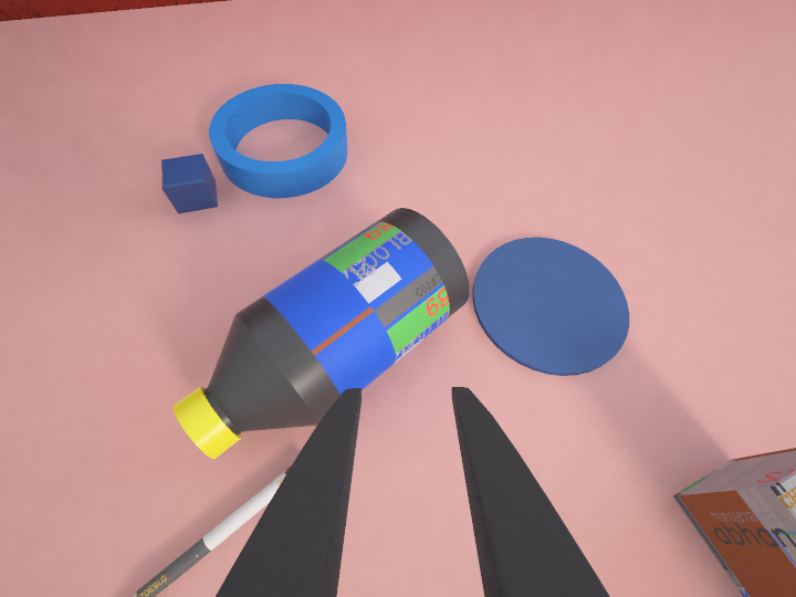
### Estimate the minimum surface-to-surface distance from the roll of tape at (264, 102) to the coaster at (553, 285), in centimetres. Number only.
12.9

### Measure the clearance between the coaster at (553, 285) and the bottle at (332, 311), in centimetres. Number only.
1.9

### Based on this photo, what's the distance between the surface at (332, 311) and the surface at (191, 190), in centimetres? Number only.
16.0

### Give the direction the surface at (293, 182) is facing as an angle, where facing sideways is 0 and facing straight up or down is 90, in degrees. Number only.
0

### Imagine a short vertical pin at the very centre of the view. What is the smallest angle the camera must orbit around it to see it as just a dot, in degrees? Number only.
29

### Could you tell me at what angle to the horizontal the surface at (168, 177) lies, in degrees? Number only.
3

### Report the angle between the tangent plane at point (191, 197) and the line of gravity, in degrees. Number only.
0

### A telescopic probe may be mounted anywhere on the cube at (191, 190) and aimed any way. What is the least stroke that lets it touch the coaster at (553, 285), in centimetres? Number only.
18.5

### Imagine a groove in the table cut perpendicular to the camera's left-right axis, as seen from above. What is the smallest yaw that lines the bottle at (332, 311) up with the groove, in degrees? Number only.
44

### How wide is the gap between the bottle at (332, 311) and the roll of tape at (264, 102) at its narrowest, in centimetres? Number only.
7.9

